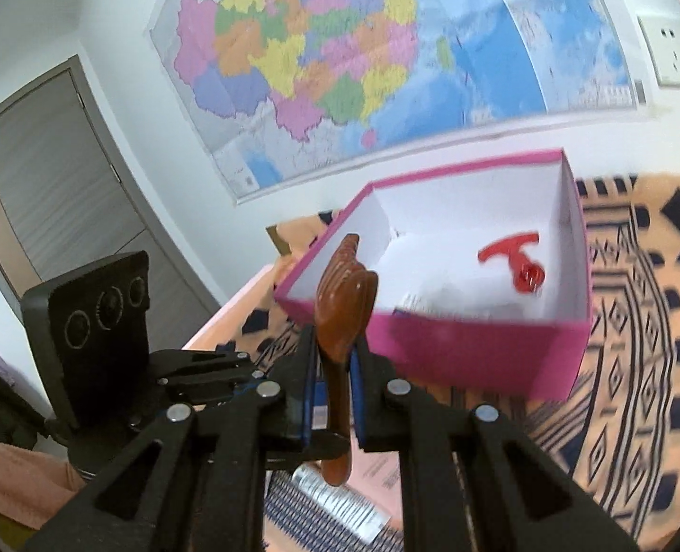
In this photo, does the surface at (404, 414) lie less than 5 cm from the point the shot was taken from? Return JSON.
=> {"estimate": false}
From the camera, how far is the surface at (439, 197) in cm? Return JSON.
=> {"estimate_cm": 37.9}
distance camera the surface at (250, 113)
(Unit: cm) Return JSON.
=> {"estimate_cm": 52.2}
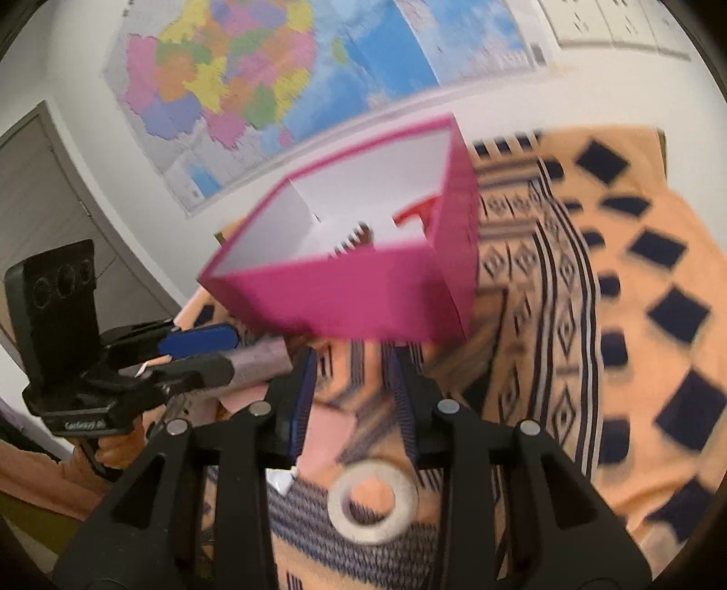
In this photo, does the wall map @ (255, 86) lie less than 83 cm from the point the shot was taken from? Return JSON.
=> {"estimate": true}
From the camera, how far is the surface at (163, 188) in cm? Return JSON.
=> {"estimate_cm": 69.9}
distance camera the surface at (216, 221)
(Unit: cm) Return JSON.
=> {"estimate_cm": 70.5}
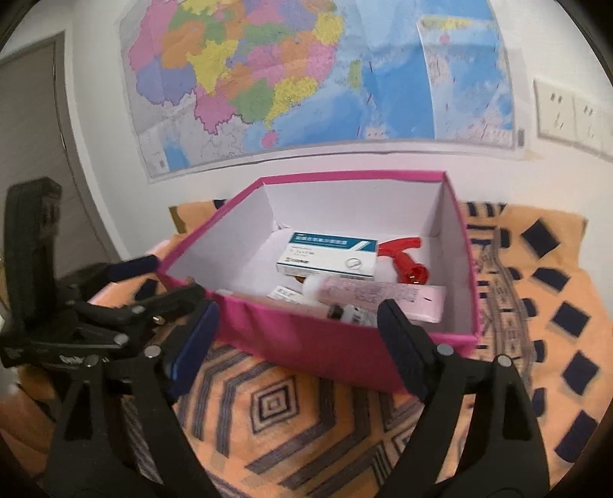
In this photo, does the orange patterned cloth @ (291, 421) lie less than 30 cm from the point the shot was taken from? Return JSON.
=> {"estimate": true}
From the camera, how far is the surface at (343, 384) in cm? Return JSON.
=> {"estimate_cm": 18.4}
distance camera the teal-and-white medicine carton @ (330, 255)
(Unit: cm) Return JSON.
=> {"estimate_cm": 28.5}
